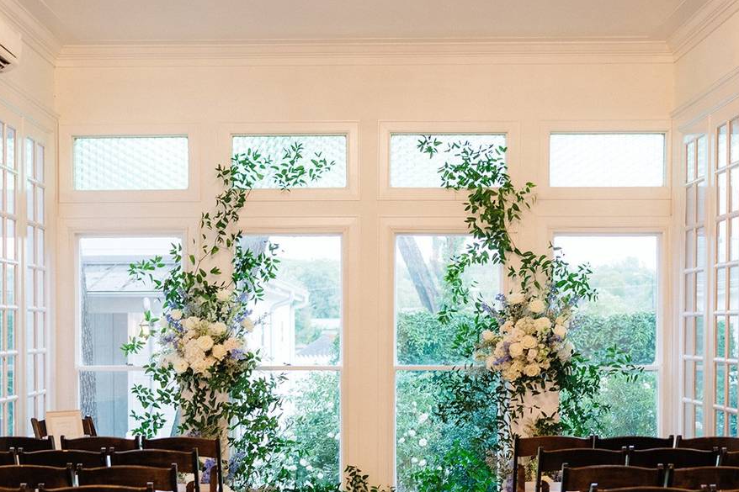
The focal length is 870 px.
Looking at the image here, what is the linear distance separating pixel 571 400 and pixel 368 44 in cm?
300

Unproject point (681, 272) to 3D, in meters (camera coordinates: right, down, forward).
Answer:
(2.20, 0.19, 6.11)

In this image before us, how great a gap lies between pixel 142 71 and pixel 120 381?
91.6 inches

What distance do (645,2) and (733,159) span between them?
1.17 m

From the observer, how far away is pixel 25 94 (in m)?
5.82

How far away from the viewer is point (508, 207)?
6.39m

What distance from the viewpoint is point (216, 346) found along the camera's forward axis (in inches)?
232

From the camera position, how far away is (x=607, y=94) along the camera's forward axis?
6.41 m

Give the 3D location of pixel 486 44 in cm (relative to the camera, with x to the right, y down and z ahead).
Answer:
(86, -148, 637)

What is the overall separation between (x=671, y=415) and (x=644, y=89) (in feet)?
7.85

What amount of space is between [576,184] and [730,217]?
1.35 meters

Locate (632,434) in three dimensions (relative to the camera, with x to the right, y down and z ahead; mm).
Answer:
(1943, 1393, 6394)

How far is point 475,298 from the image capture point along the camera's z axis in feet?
21.0

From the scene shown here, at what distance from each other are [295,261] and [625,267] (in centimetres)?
246

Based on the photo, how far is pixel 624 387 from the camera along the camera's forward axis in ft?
21.0

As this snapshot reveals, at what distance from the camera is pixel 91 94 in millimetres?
6487

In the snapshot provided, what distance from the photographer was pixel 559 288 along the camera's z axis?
633 cm

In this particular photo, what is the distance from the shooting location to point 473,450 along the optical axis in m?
6.34
